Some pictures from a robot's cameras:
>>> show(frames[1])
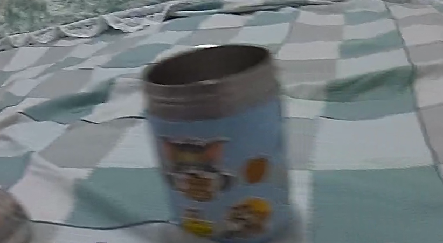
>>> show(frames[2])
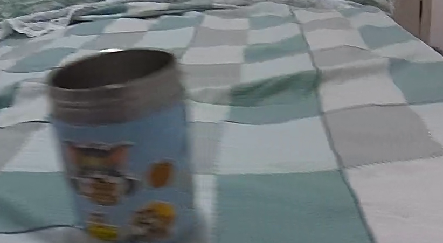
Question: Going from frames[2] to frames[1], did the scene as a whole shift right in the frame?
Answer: Yes.

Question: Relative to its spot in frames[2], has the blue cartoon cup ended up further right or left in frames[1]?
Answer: Right.

